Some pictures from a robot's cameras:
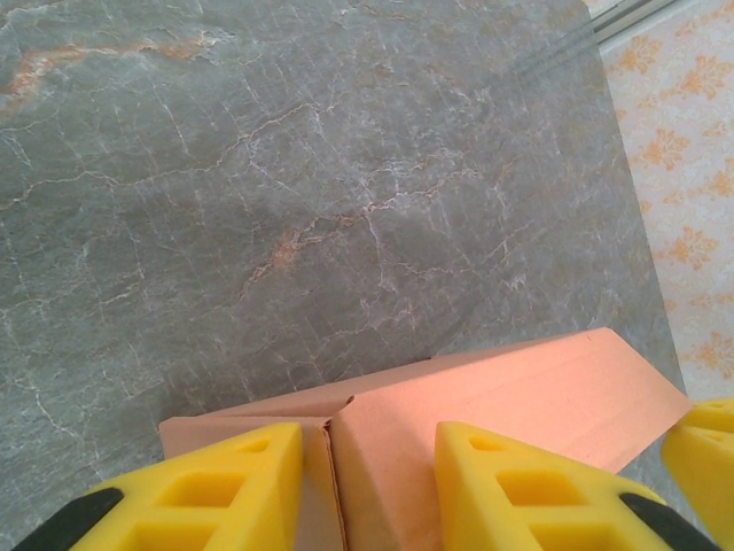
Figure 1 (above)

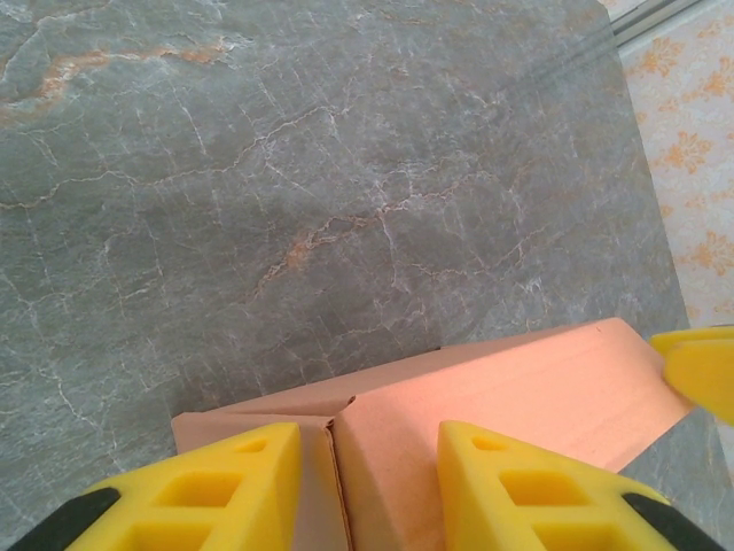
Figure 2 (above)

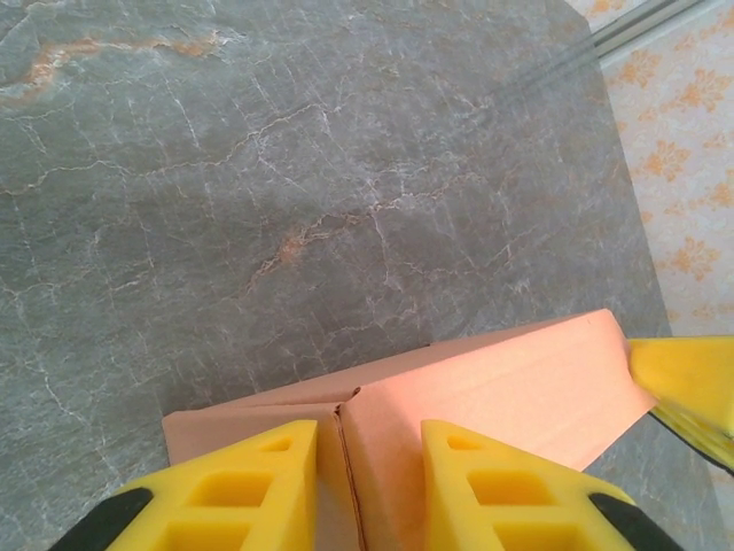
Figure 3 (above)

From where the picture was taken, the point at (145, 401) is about 6.2 in away.
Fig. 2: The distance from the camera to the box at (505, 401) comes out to 4.6 in.
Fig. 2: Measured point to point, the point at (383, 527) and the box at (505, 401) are 2.0 in apart.
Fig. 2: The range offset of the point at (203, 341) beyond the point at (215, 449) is 4.0 in.
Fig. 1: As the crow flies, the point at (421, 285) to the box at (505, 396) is 6.1 in.
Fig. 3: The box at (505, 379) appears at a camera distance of 4.8 in.
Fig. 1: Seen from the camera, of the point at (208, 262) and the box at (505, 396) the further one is the point at (208, 262).
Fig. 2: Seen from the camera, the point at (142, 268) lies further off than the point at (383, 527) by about 3.4 in.
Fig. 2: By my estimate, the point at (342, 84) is 10.1 in from the camera.
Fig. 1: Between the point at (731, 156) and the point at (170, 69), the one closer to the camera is the point at (170, 69).
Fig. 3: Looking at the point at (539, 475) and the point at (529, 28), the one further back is the point at (529, 28).
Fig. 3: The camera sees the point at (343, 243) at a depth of 9.3 in.
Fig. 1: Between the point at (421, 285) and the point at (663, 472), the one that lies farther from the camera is the point at (663, 472).
